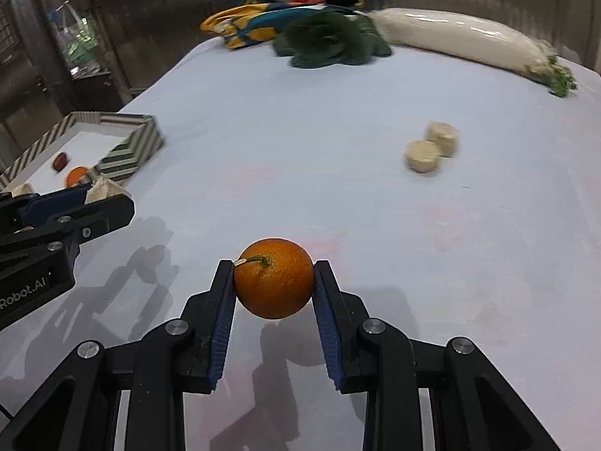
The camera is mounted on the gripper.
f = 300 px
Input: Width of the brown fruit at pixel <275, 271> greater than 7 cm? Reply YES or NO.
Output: NO
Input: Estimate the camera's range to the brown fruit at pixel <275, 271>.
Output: around 10.6 cm
